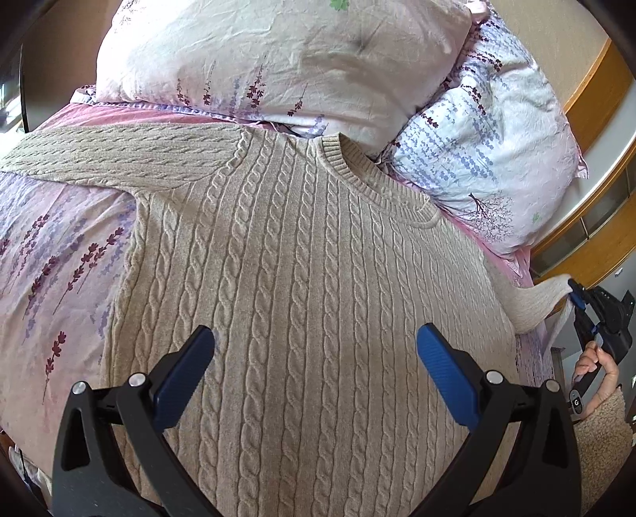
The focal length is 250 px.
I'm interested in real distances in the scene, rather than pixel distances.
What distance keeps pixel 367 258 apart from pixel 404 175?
0.209 metres

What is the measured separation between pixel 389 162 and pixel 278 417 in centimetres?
38.1

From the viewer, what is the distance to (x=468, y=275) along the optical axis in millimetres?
320

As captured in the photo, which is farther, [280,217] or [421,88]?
[421,88]

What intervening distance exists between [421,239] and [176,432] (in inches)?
13.27

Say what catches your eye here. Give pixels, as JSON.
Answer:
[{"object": "pink floral cover", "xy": [59, 254]}, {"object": "beige cable-knit sweater", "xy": [301, 278]}, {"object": "sleeve", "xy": [533, 302]}]

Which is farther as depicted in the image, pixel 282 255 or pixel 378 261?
pixel 378 261

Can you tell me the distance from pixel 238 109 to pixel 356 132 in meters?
0.166

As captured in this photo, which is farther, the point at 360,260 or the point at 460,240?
the point at 460,240

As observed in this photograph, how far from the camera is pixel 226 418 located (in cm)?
11.8

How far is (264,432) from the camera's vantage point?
0.397ft

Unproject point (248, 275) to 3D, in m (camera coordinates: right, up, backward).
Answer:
(-0.051, -0.011, -0.178)

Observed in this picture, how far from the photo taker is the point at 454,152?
30.6 cm

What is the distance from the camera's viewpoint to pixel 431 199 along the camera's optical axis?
0.387 meters

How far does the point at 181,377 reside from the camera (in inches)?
2.84

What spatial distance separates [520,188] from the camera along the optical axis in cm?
30.8

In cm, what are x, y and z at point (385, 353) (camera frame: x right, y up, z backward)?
(5.9, -8.0, -19.3)

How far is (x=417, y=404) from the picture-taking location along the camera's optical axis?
0.175 m
